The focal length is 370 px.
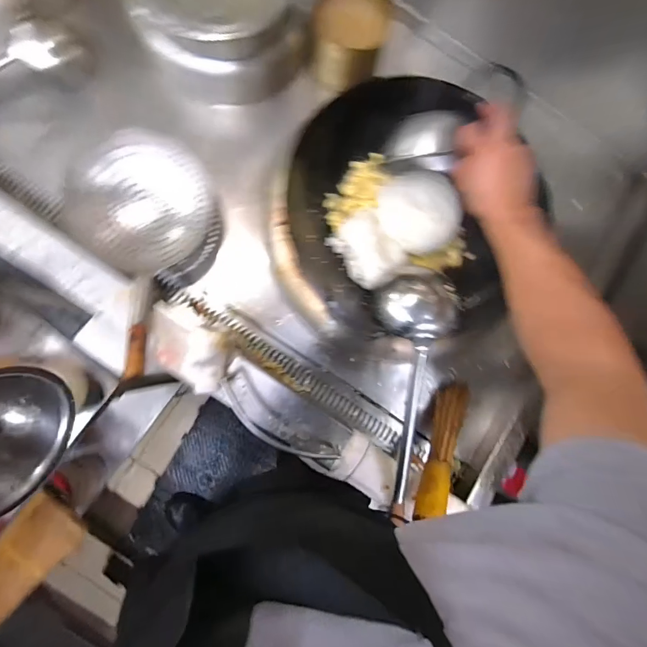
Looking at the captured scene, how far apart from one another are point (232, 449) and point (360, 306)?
1011 millimetres

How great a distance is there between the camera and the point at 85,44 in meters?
0.776

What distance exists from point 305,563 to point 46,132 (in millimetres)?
1000

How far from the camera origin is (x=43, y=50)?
0.711m

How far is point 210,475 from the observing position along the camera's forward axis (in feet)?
4.536

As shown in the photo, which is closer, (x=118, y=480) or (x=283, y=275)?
(x=283, y=275)

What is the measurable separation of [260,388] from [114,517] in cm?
105.6

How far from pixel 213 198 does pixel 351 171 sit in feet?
0.940

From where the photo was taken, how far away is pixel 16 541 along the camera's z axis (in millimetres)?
866

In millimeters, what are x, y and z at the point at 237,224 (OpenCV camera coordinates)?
(-268, -309, 1158)

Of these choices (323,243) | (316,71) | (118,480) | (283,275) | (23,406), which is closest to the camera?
(23,406)

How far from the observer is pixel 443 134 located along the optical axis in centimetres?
52.1

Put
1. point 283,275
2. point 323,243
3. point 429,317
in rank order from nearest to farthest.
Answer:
point 429,317
point 323,243
point 283,275

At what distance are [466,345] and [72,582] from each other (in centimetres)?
145.6

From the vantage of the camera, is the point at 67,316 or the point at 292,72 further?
the point at 292,72

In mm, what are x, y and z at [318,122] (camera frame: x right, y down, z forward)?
(-7, -321, 593)

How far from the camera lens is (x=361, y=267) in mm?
637

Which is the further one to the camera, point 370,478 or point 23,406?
point 370,478

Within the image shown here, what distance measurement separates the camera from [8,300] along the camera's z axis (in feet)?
2.204

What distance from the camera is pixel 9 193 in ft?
2.372

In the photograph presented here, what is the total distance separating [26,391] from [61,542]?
0.677 m

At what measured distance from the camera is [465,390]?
0.779 meters

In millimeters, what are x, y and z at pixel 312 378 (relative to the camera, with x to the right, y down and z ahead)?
(-23, 116, 783)
